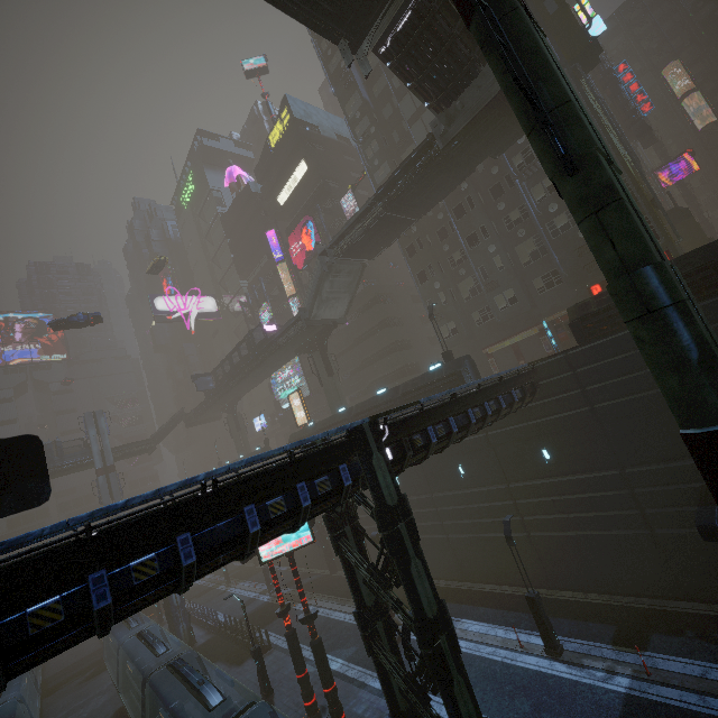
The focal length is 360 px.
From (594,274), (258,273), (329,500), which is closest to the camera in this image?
(329,500)

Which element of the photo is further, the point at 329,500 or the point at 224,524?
the point at 329,500

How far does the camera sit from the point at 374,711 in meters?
16.1

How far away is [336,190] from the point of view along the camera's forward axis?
47281 millimetres

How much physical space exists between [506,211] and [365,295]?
692 inches

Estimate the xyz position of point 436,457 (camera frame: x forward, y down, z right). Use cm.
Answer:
(2456, 672, 533)

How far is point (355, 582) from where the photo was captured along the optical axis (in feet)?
37.3

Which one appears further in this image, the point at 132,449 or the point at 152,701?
the point at 132,449

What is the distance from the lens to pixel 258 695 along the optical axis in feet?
66.7

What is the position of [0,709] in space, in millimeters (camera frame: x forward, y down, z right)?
(19109, 18661, -19080)

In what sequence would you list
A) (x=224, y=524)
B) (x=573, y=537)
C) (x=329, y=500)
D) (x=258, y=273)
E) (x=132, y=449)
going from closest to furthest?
(x=224, y=524) < (x=329, y=500) < (x=573, y=537) < (x=132, y=449) < (x=258, y=273)

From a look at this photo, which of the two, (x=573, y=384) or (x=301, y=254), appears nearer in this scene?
(x=573, y=384)

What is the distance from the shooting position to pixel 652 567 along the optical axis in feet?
54.9

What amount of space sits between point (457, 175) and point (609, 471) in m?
20.8

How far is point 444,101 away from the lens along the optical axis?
18.2 metres

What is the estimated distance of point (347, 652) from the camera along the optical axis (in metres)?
21.3

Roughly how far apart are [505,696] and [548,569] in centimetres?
769

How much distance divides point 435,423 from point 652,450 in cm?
1073

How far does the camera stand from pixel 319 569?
3734 centimetres

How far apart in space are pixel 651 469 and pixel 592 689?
9.00 metres

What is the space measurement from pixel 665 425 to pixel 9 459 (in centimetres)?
2373

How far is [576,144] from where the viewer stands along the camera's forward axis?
18.6ft

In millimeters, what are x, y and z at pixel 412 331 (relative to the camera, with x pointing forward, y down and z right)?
(43719, -3347, 6490)
